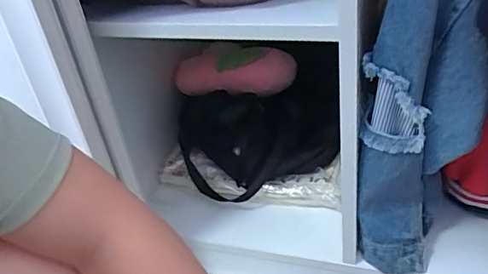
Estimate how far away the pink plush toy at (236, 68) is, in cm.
85.7
